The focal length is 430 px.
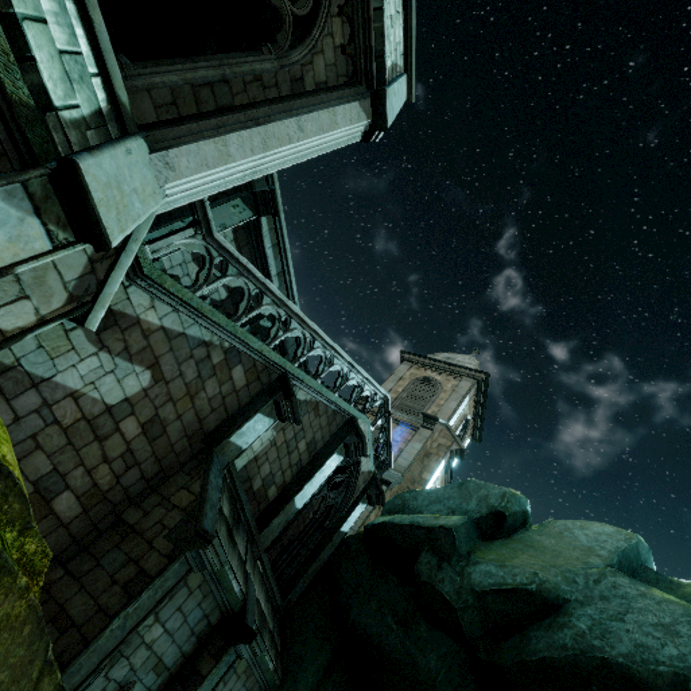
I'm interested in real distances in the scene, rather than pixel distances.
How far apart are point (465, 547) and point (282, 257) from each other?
875 cm

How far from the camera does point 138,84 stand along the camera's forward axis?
5021 mm

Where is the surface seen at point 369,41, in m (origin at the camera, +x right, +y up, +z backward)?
(0.40, 5.50, -8.19)

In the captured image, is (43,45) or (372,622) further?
(372,622)

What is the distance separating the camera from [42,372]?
214 inches

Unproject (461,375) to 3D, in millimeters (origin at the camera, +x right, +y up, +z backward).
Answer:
(7026, -1915, -27008)

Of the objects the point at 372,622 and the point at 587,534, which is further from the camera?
the point at 372,622

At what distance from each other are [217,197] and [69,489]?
7.08 meters

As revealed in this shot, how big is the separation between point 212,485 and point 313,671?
23.3 feet

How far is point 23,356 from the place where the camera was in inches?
205

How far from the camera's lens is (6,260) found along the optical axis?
3.48 m

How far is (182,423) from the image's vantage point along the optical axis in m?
7.60

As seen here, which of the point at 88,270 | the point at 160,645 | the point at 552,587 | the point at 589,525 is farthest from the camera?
the point at 589,525

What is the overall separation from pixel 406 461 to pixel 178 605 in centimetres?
1464

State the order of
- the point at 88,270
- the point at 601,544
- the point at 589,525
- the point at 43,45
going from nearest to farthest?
the point at 43,45
the point at 88,270
the point at 601,544
the point at 589,525

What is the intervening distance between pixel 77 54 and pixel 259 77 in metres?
2.97

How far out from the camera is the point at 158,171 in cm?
518

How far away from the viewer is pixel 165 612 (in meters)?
6.87

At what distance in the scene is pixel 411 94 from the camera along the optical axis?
1425 cm

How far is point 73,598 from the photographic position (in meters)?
5.61

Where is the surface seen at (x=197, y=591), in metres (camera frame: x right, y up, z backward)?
(-2.71, -4.49, -7.44)

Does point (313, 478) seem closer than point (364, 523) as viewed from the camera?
Yes

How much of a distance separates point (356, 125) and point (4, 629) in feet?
28.5
